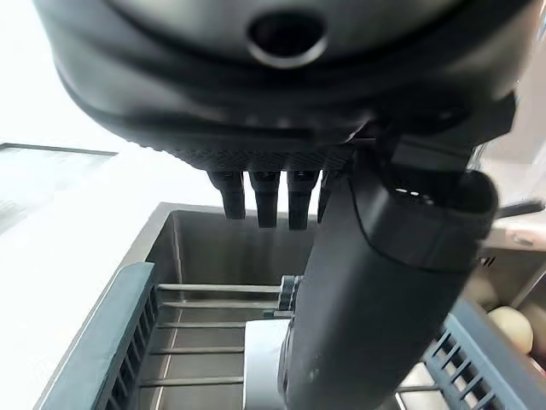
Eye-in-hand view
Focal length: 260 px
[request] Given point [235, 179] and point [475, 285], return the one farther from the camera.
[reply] Point [475, 285].
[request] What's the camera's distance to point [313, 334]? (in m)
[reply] 0.079 metres.
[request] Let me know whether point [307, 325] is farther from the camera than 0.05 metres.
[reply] Yes.
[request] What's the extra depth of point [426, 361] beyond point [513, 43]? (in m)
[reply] 0.274 metres.
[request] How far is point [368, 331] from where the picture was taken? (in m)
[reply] 0.068 metres.
